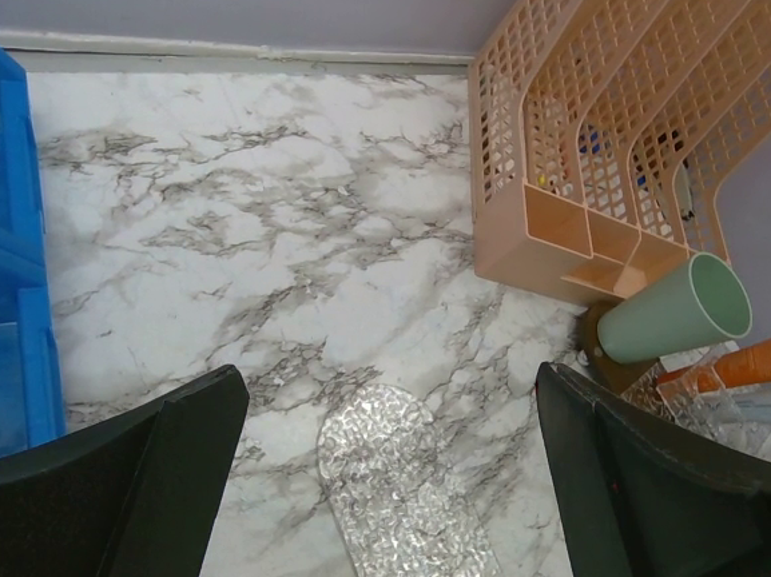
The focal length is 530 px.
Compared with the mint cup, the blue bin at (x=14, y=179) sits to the left in the photo.
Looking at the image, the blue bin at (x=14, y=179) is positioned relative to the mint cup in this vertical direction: up.
